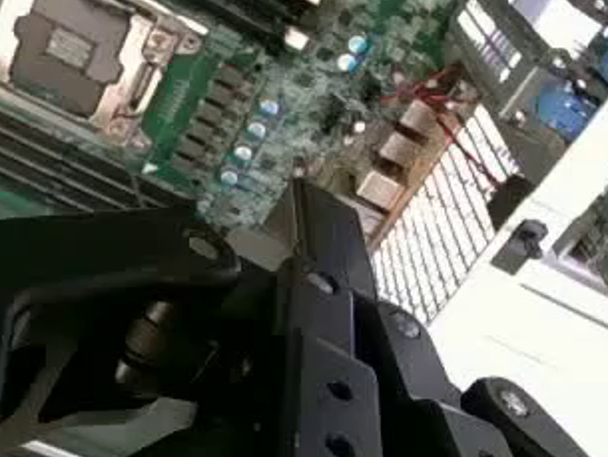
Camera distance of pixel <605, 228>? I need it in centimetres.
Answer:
37.3 centimetres
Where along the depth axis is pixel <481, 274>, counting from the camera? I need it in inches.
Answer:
9.5 inches
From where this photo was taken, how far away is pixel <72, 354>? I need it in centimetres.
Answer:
9.6 centimetres
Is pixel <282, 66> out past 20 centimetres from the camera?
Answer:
Yes
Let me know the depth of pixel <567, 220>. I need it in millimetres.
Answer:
233 millimetres
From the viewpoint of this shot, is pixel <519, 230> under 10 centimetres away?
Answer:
No
